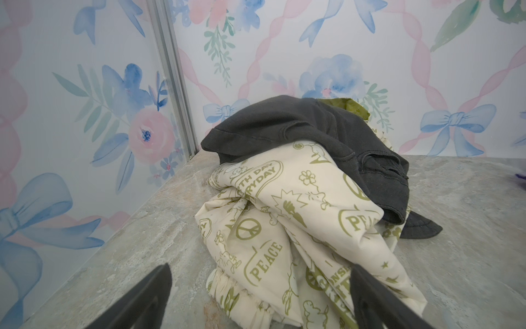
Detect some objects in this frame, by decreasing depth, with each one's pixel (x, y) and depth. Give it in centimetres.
1. olive green cloth: [349, 105], 44.4 cm
2. dark gray garment: [258, 128], 25.4 cm
3. cream printed garment: [286, 228], 19.6 cm

